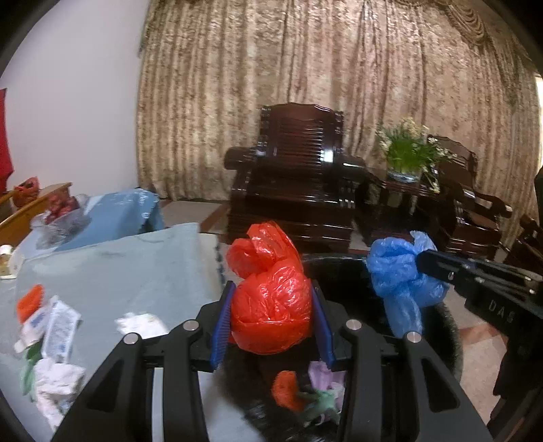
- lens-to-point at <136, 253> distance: 0.4 m
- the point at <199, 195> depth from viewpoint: 2.1 m
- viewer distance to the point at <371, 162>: 1.6 m
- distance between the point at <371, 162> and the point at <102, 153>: 2.6 m
